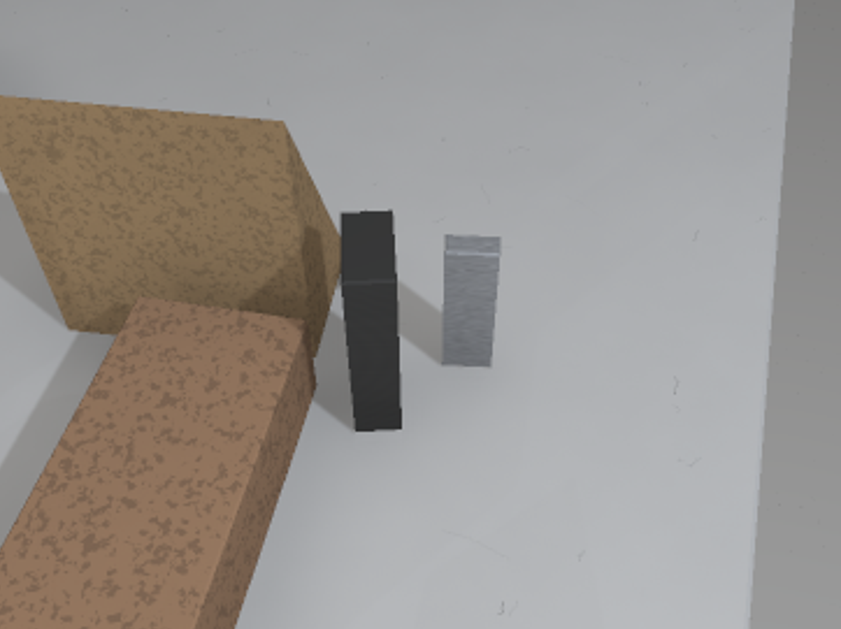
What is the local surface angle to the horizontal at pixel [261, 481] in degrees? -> 89
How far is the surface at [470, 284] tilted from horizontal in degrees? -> 90
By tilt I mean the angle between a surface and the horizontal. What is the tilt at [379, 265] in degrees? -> 0
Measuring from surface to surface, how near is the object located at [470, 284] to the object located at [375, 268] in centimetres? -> 1.7
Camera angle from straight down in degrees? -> 41
